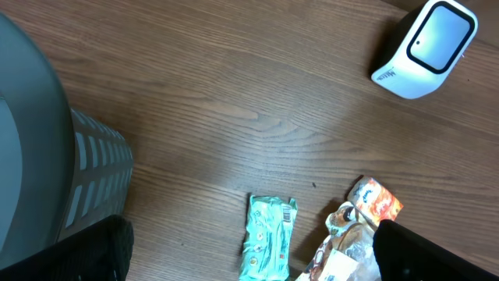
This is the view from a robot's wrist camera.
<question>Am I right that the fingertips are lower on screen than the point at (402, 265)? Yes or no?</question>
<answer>No.</answer>
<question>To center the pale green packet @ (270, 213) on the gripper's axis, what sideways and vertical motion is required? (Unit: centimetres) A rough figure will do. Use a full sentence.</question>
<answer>It's 3 centimetres to the right and 18 centimetres down in the gripper's frame.</answer>
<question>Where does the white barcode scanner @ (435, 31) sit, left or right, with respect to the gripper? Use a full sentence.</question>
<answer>In this image, the white barcode scanner @ (435, 31) sits on the gripper's right.</answer>
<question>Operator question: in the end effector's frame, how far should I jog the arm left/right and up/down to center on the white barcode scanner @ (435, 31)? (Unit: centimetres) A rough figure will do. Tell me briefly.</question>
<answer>You'd move 26 centimetres to the right and 6 centimetres up.</answer>
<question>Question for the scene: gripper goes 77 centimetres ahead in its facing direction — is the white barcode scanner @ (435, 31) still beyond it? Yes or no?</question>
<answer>No.</answer>
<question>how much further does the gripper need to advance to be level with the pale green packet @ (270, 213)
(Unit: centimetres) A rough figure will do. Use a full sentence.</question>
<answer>In the pointing direction, the distance still to close between the jaws and the pale green packet @ (270, 213) is 21 centimetres.</answer>
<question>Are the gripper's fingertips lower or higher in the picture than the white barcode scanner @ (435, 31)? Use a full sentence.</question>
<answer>The gripper's fingertips are lower in the picture.</answer>
